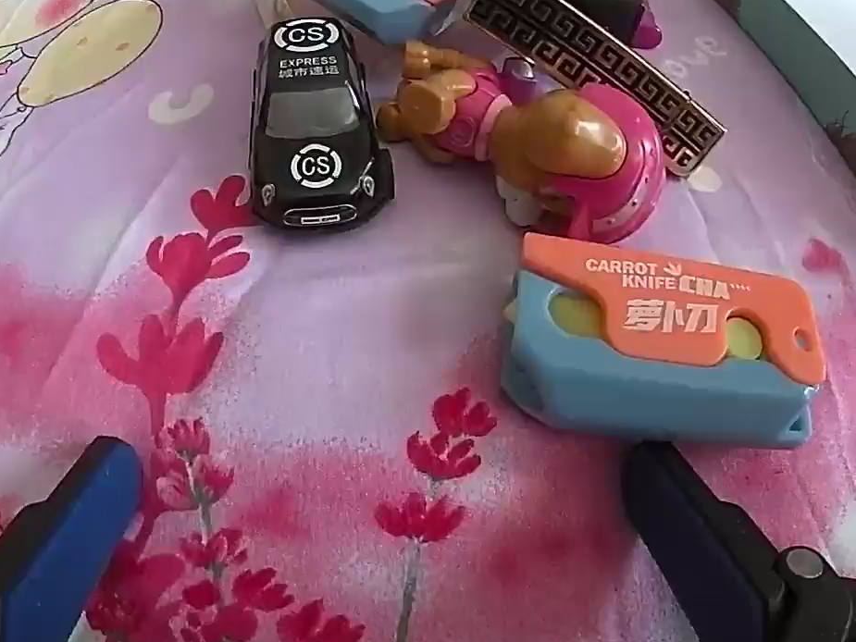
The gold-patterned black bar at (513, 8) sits 0.135 m from the camera.
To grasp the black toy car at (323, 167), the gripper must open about 0.030 m.
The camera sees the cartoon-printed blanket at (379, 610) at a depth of 0.087 m.
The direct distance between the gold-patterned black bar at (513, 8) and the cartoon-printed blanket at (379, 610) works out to 0.142 m.
